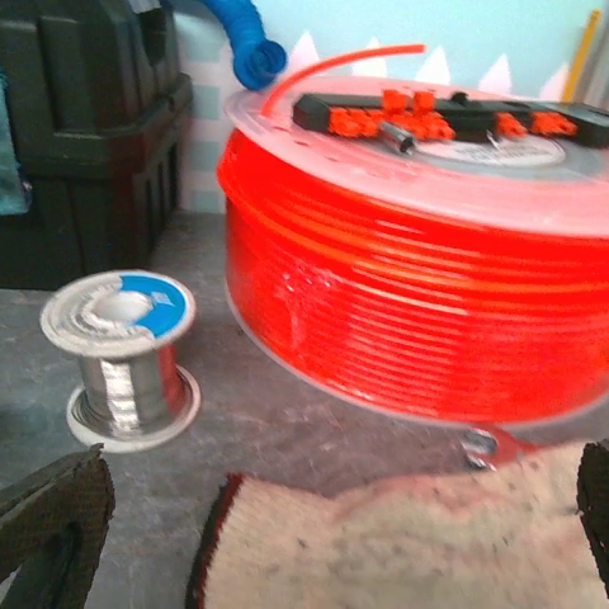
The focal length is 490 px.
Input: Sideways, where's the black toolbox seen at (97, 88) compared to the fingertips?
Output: left: 124 mm
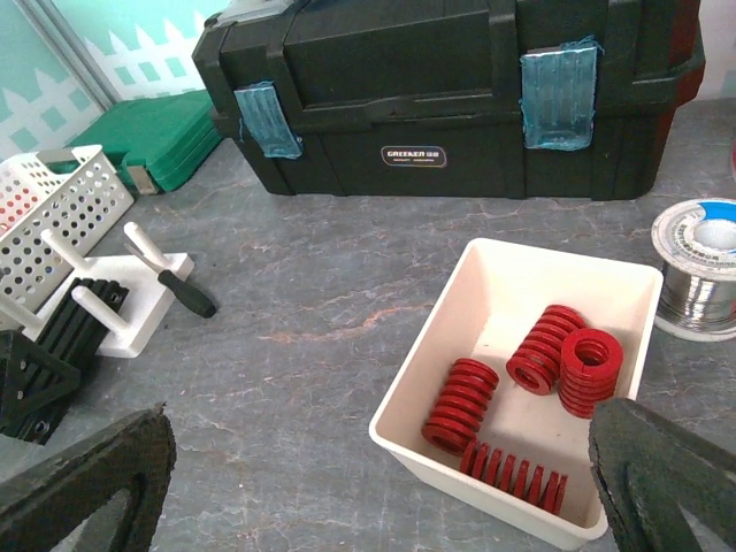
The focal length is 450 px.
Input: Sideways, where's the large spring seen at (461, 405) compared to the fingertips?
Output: right: 52 mm
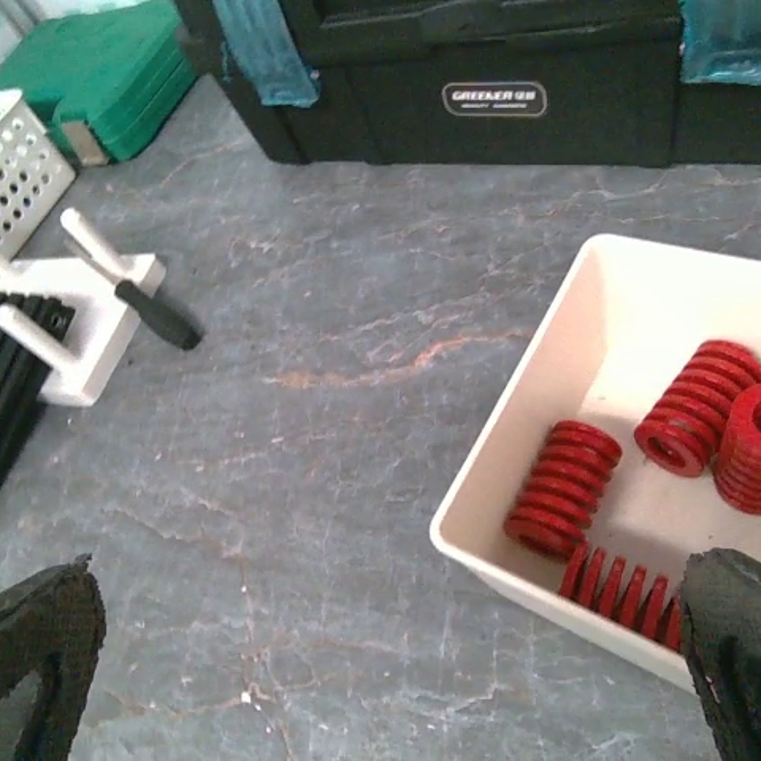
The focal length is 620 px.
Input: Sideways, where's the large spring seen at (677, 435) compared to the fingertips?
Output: right: 115 mm
